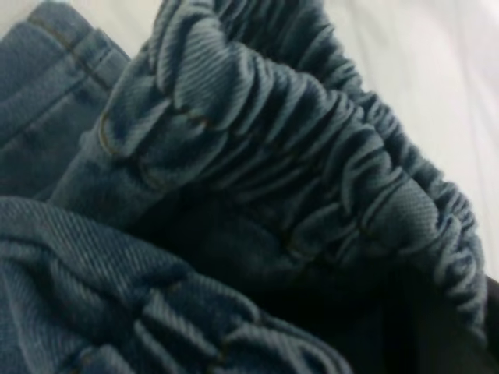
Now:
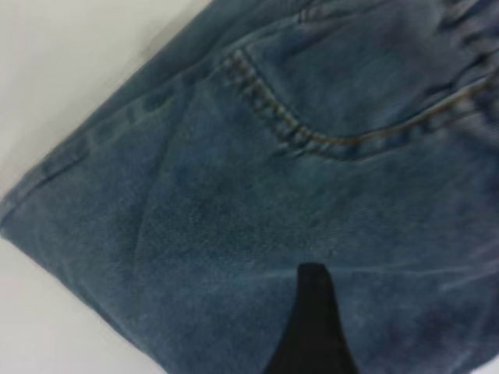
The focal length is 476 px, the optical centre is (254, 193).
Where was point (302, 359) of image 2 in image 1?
on the gripper
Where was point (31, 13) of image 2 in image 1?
out of view
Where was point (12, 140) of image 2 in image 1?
out of view
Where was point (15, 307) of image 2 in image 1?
out of view
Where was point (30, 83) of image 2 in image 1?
out of view
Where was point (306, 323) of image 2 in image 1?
on the gripper
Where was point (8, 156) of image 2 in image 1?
out of view
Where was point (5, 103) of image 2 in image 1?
out of view
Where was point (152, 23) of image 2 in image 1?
out of view
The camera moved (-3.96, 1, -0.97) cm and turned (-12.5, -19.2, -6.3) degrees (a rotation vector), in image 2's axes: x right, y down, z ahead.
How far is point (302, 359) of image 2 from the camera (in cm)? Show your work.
Match in image 1: it moves with the camera, so can't triangulate
Depth by eye ≈ 8.4 cm
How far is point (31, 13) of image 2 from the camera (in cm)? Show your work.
Match in image 1: out of view, so can't triangulate
Depth by eye ≈ 24.2 cm
